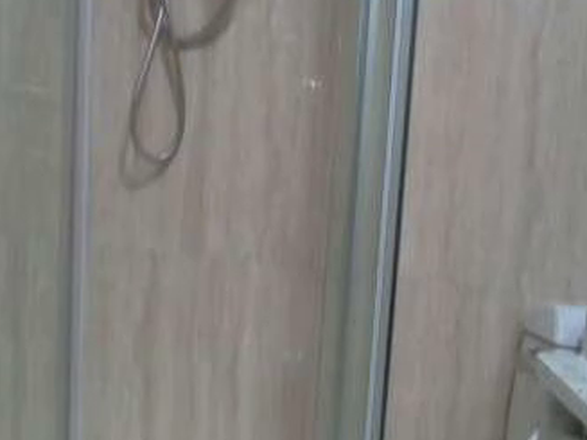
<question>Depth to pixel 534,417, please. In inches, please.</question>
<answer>46.4</answer>
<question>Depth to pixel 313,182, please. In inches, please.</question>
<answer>52.1</answer>
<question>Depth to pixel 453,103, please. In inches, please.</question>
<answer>53.7</answer>
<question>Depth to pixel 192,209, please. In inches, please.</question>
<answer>51.1</answer>
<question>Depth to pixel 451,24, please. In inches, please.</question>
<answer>53.6</answer>
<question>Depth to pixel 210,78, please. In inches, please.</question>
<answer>51.3</answer>
